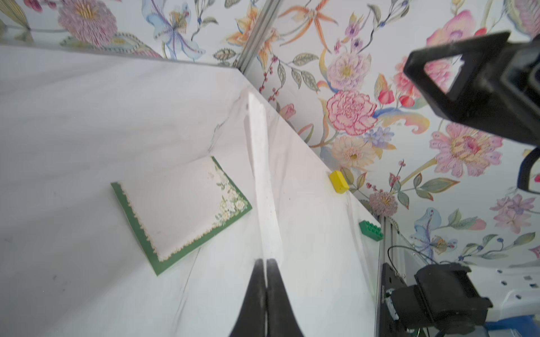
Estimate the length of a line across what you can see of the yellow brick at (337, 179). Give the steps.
Physical size ≈ 6.8 cm
Opposite edges: (333, 171), (344, 192)
Size in pixels = √((344 - 333)² + (192 - 171)²) = 24 px
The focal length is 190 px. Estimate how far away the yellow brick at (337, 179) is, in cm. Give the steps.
Distance from the camera = focal length × physical size / size in pixels = 190 × 6.8 / 24 = 53.8 cm
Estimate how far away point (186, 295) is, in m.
0.220
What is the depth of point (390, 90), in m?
0.552
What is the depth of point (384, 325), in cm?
35.2
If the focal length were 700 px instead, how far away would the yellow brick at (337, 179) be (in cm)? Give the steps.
Distance from the camera = focal length × physical size / size in pixels = 700 × 6.8 / 24 = 198.3 cm
